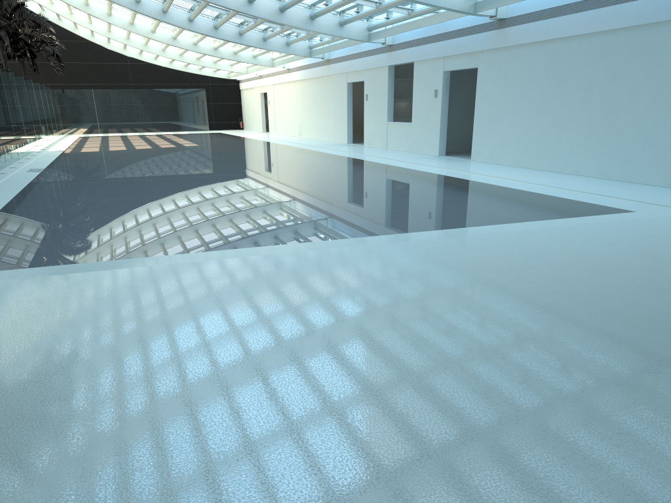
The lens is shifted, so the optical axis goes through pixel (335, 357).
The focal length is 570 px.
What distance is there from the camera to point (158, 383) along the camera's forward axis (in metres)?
3.13

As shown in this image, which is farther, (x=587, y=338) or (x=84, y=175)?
(x=84, y=175)

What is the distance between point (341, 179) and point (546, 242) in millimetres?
6979

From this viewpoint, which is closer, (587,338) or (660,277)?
(587,338)

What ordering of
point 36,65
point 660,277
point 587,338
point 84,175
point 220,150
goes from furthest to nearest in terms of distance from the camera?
1. point 36,65
2. point 220,150
3. point 84,175
4. point 660,277
5. point 587,338

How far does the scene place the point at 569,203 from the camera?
8871mm

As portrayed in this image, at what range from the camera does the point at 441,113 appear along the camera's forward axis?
16486 millimetres

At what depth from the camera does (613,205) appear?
856 cm

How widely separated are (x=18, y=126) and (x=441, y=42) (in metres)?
13.8

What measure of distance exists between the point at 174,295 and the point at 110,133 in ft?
125

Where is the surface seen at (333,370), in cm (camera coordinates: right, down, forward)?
(-1, 7, 326)

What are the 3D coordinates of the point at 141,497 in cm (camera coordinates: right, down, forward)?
(-75, 54, 221)

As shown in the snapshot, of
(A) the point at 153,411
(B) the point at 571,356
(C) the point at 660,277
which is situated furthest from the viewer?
(C) the point at 660,277

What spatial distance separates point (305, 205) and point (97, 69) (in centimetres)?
3543

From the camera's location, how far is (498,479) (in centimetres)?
228

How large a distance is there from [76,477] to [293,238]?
15.9 feet

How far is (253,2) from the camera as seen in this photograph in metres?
16.7

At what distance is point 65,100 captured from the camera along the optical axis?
3575 cm

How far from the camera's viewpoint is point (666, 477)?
7.49 ft

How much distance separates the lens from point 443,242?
625 centimetres

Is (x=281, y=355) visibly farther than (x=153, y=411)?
Yes

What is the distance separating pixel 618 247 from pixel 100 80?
39830mm

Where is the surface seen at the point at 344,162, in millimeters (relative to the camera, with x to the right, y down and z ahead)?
(250, -5530, 16139)
